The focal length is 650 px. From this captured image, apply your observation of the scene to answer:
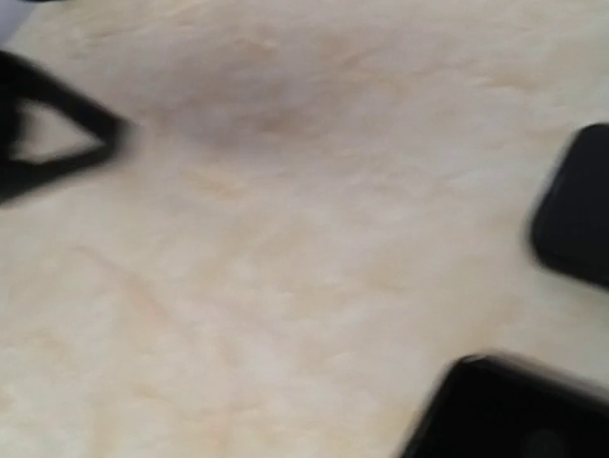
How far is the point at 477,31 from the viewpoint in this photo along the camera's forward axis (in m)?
0.367

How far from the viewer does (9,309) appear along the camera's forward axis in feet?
1.454

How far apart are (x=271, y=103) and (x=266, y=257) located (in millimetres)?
120

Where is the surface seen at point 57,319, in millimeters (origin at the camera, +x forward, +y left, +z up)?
(411, 163, -61)

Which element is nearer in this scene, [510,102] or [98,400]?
[510,102]

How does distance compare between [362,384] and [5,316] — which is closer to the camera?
[362,384]

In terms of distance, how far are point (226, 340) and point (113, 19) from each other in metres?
0.416

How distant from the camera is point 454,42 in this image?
371 mm

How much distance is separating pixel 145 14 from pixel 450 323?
0.447 metres

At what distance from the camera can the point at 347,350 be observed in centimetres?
29.9

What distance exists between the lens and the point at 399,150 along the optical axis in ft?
1.141

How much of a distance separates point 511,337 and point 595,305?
0.037 metres

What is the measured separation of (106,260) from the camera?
0.419m

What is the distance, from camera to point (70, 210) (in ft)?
1.544

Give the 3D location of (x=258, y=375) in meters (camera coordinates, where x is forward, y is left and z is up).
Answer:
(0.314, 0.022, -0.072)

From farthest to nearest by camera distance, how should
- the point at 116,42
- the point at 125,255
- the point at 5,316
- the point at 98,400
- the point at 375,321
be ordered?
the point at 116,42
the point at 5,316
the point at 125,255
the point at 98,400
the point at 375,321

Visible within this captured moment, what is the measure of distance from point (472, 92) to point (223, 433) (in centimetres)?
22.1

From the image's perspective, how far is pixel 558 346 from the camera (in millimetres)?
253

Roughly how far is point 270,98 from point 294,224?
0.363 ft

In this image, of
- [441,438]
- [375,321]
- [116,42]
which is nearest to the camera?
[441,438]

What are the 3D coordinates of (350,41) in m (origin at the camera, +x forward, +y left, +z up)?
(0.417, -0.030, 0.124)

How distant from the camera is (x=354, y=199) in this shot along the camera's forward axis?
346mm

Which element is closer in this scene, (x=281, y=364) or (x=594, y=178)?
(x=594, y=178)
